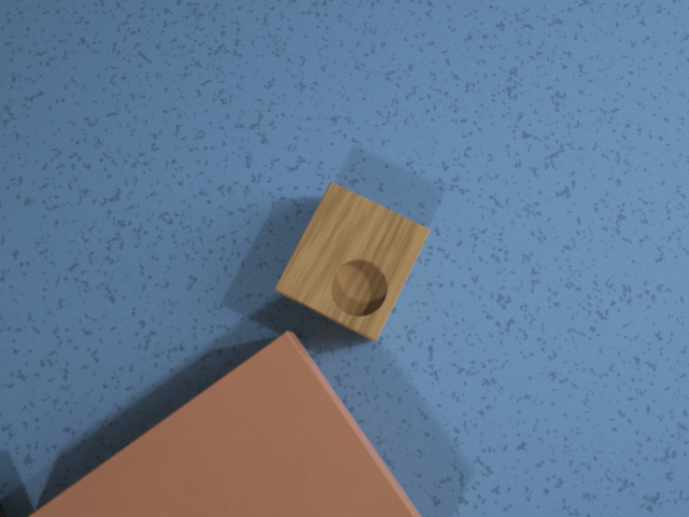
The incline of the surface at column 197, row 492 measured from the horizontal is 0°.
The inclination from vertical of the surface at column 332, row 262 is 89°.
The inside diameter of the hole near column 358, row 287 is 3 centimeters.
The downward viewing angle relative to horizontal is 81°.
